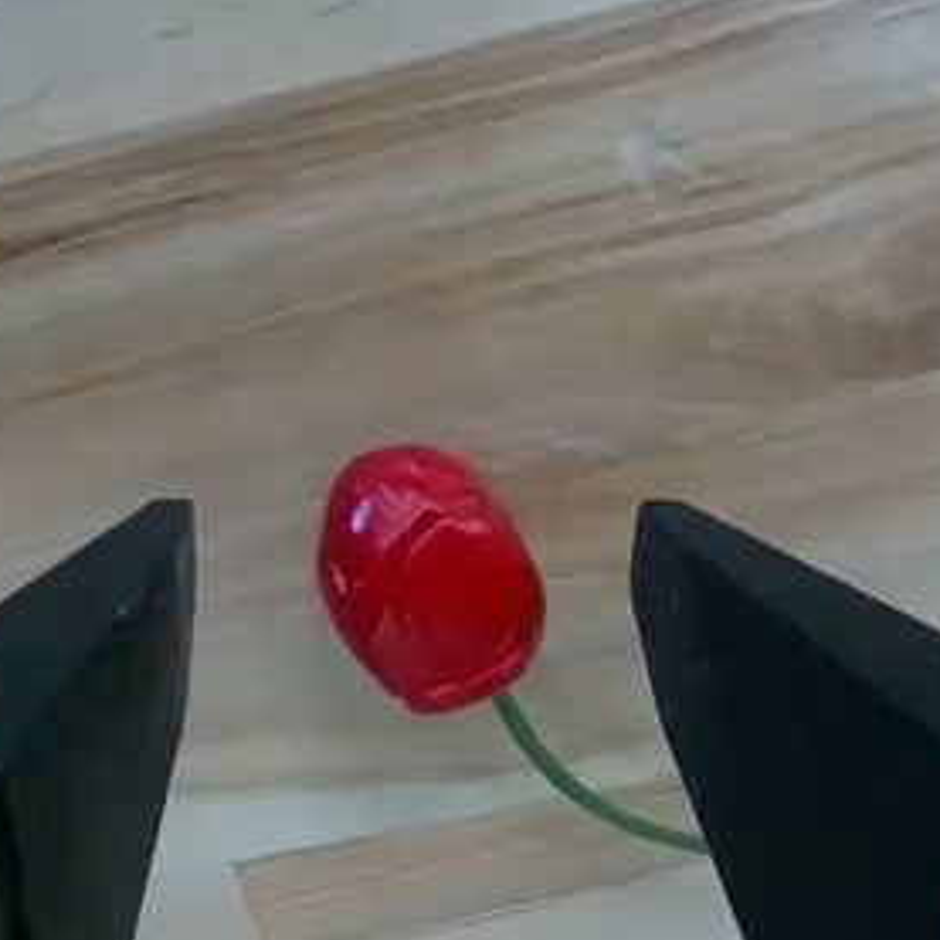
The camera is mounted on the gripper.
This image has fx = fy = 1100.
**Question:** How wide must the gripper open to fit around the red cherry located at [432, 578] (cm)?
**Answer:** 2.0 cm

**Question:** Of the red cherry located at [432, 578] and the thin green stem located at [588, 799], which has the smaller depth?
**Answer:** the red cherry

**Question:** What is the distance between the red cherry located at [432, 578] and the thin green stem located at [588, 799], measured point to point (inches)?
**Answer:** 2.0 in

